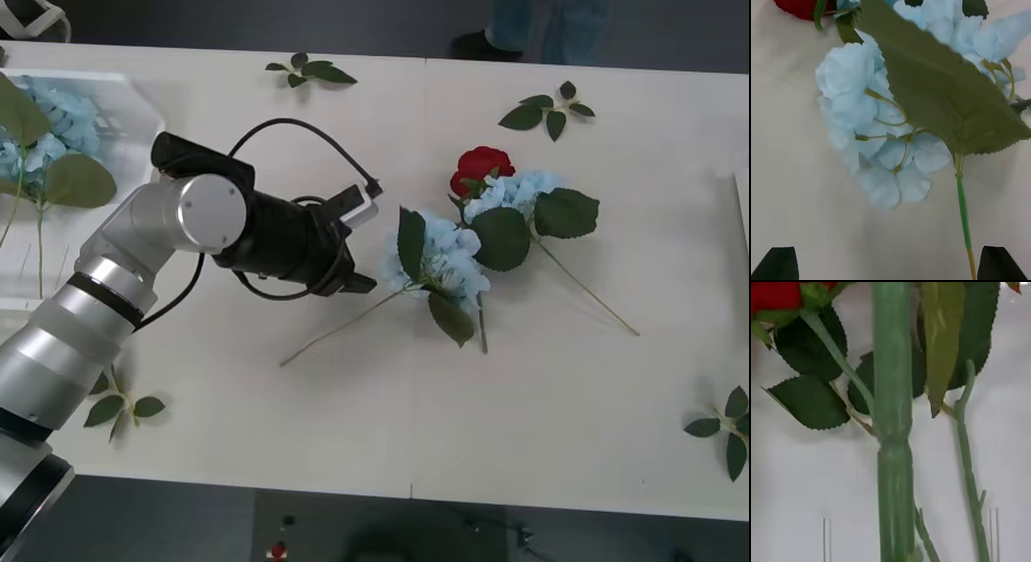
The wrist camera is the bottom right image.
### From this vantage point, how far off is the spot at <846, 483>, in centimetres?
around 26.6 centimetres

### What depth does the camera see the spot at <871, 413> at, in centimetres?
around 25.6 centimetres

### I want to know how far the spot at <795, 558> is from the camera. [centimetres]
around 26.5 centimetres

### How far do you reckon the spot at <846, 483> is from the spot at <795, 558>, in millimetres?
around 57 millimetres

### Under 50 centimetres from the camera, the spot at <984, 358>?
yep

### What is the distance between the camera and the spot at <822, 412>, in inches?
around 9.7 inches

